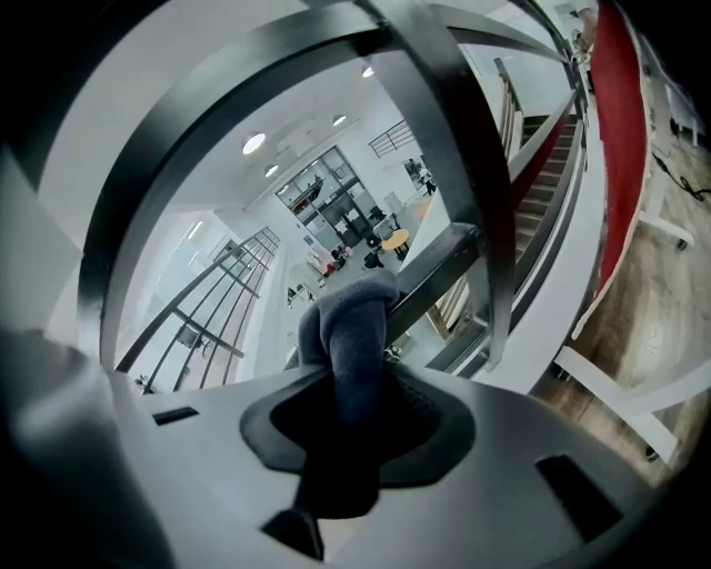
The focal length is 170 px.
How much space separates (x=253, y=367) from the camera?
132.5cm

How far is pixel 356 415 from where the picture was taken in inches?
3.43

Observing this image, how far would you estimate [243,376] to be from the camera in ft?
4.309

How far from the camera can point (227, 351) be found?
150.0cm

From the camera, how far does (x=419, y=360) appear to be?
10.819ft

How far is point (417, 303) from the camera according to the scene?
13.8 centimetres

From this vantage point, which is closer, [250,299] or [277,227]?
[250,299]

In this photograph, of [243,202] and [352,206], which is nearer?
[243,202]

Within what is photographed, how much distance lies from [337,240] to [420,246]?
7.069 metres

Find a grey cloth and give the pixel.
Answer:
(347, 328)

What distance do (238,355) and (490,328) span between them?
86.03 inches

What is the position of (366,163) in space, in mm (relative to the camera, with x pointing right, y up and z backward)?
(485, 5624, -7207)

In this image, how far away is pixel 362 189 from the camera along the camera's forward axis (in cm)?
803.9

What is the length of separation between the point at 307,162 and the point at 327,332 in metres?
8.606

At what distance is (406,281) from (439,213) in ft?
7.446

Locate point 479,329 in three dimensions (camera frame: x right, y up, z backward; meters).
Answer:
(0.211, -0.085, -0.244)

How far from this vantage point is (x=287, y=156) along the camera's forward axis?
5.404 m

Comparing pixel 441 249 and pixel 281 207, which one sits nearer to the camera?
pixel 441 249
